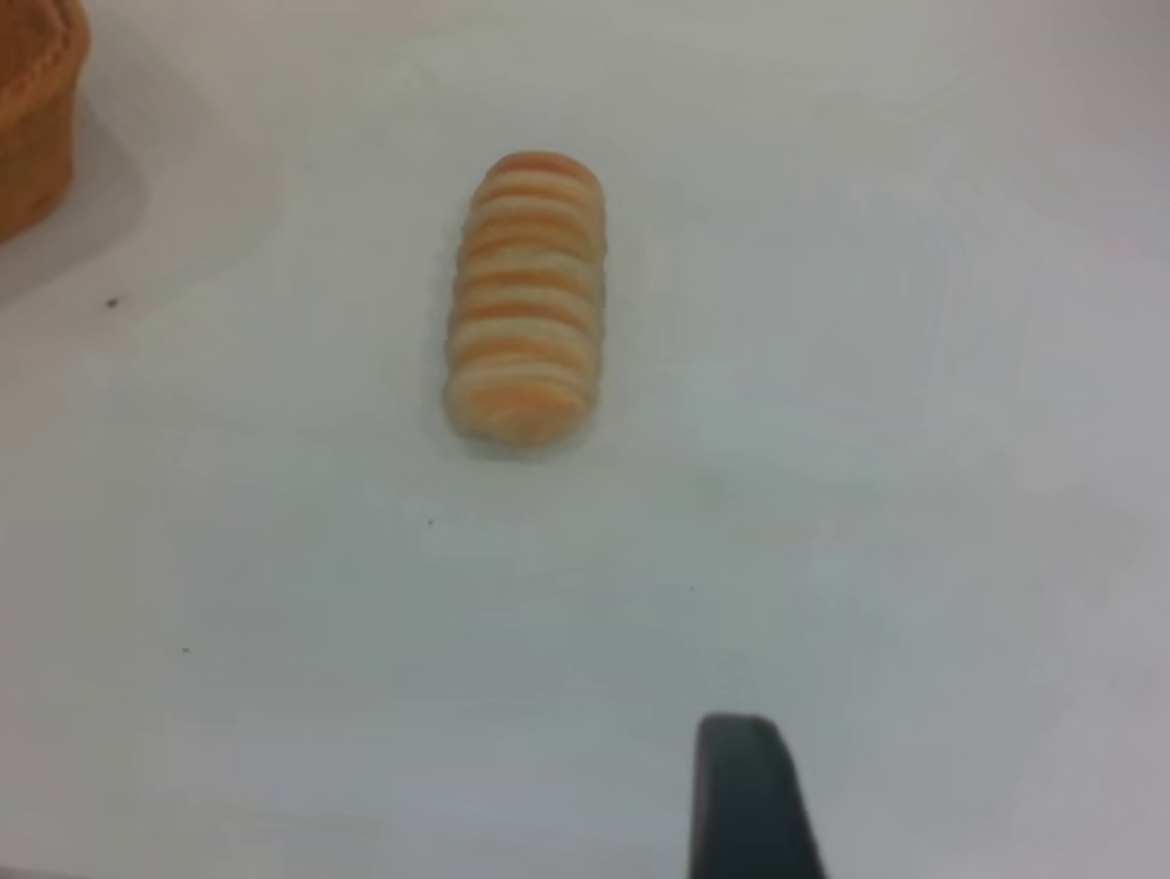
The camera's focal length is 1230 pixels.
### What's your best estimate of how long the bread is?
Approximately 13.4 cm.

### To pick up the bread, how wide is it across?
Approximately 6.4 cm.

